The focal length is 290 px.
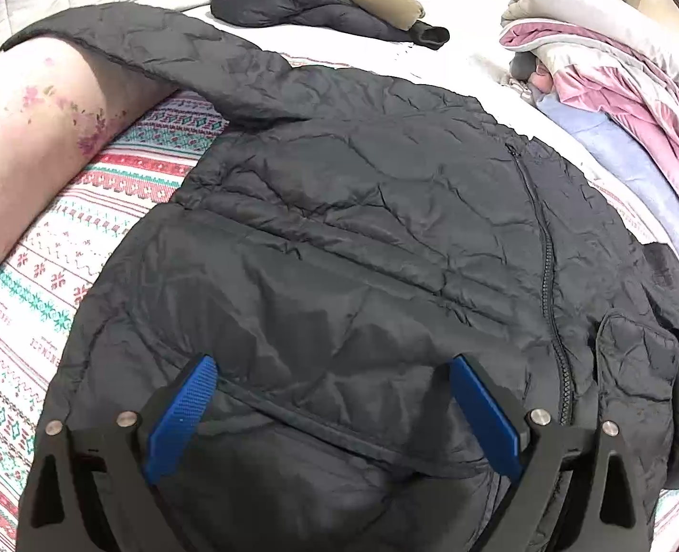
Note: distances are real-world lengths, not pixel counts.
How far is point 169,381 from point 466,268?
0.582ft

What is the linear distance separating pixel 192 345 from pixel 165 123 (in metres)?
0.25

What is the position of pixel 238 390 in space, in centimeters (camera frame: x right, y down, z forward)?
(-4.3, 4.9, 11.5)

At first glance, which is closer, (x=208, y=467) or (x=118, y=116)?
(x=208, y=467)

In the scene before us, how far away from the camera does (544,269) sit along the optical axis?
0.646 ft

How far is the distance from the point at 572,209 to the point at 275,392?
0.34 metres

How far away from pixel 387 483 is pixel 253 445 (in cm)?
6.0

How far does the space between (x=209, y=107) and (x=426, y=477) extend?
0.35 metres

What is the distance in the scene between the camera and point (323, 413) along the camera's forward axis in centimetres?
11.4

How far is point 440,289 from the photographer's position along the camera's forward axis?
15.9 cm

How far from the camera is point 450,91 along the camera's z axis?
355 millimetres

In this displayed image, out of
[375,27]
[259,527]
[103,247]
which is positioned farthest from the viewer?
[375,27]

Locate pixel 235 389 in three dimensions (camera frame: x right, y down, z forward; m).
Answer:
(-0.045, 0.049, 0.115)

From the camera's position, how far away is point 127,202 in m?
0.19

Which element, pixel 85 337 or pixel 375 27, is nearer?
pixel 85 337

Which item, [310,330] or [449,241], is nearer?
[310,330]

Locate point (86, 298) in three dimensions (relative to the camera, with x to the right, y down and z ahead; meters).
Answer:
(-0.153, 0.013, 0.129)

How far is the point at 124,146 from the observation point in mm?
210

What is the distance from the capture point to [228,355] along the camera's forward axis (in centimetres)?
11.9

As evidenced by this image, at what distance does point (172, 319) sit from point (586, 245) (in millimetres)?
364

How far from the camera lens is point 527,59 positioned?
432 mm

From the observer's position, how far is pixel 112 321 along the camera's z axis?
0.12m

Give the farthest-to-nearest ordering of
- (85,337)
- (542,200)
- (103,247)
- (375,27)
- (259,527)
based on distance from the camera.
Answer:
(375,27), (542,200), (103,247), (85,337), (259,527)
